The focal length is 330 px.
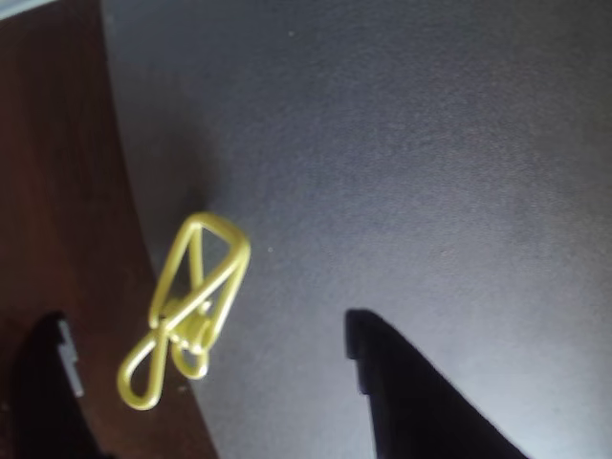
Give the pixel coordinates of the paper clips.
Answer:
[192, 297]

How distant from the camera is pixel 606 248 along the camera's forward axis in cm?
10.4

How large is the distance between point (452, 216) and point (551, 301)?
1.84 inches

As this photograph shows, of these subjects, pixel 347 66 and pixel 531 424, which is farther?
pixel 531 424

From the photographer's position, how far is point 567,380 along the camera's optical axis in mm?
125

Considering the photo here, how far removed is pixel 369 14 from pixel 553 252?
0.304ft

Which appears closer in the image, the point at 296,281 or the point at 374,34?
the point at 374,34

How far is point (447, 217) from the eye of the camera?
109 millimetres

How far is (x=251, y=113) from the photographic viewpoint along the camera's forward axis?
0.106 m

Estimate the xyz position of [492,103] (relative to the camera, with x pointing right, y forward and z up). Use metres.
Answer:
(0.061, 0.095, 0.042)

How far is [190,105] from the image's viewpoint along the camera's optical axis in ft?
0.357

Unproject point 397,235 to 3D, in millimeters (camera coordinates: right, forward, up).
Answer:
(41, 114, 5)

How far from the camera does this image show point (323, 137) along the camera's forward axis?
106 millimetres

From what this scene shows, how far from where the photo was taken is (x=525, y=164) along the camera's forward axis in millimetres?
99

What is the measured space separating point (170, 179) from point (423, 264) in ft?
0.312

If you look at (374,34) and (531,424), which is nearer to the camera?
(374,34)

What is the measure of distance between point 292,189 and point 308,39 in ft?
0.144

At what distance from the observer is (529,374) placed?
0.126 m
